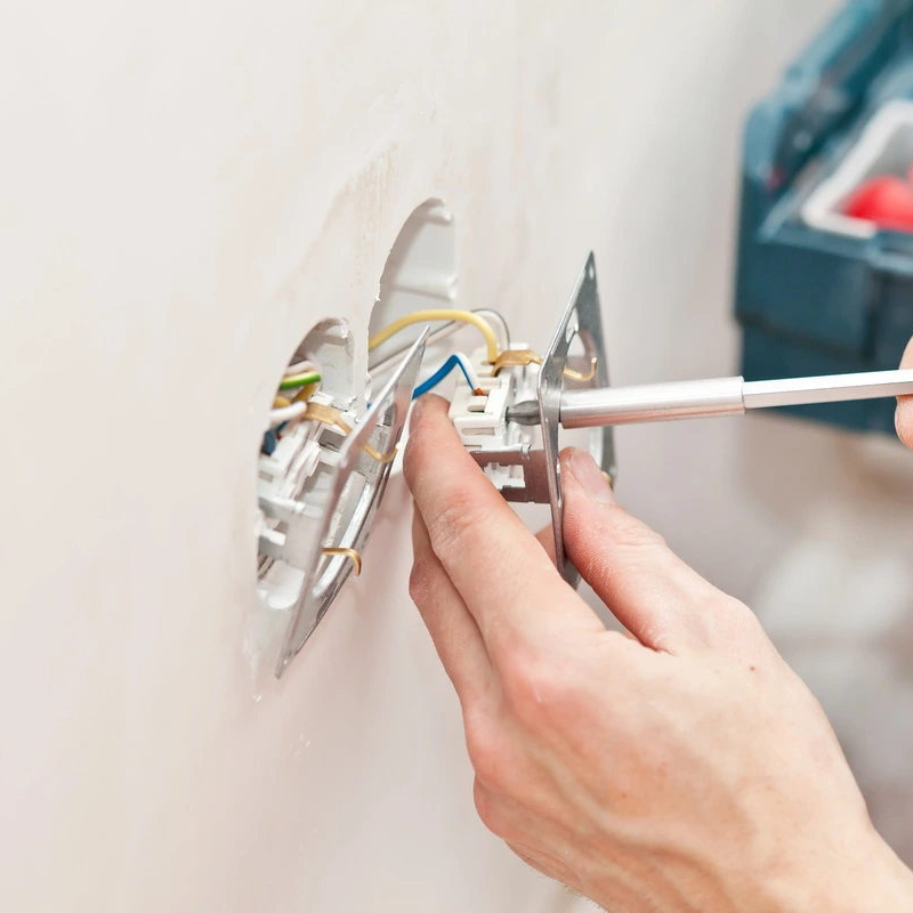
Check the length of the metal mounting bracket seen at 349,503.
~0.078m
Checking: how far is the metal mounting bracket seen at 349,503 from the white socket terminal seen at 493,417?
~0.038m
